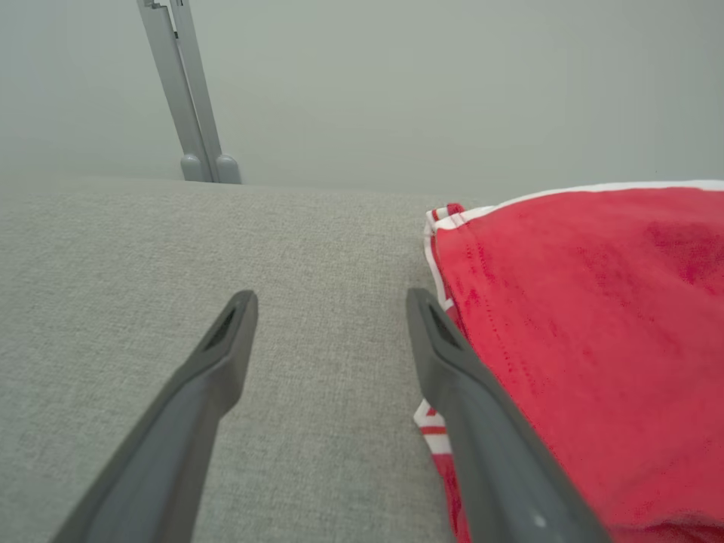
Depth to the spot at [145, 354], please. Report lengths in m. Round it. 0.19m
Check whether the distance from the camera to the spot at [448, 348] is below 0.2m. yes
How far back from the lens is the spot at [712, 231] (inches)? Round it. 6in
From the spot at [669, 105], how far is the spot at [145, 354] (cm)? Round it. 71cm
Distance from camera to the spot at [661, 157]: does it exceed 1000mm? no
